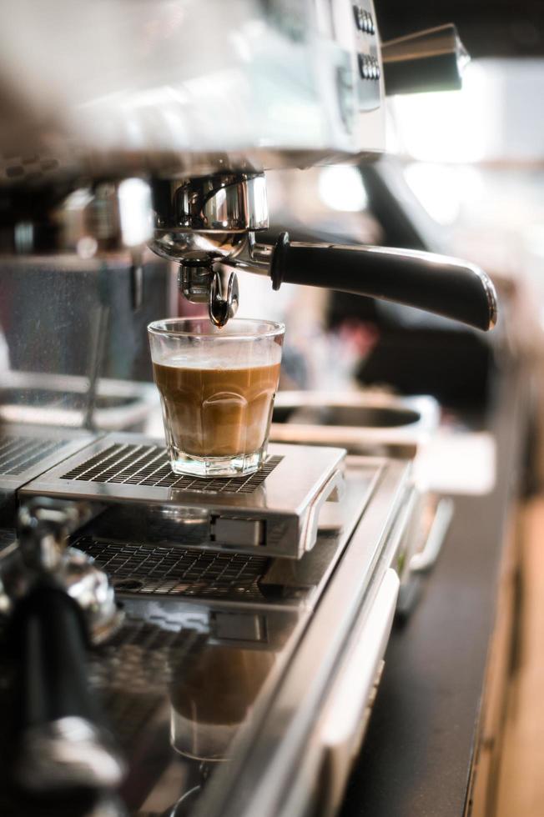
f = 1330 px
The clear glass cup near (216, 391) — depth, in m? 0.772 m
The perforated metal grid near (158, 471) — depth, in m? 0.799 m
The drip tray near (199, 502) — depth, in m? 0.740 m
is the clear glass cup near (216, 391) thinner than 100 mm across yes
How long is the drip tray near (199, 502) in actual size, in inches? 6.9 in
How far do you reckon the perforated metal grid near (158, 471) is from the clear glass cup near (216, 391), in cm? 6.5 cm
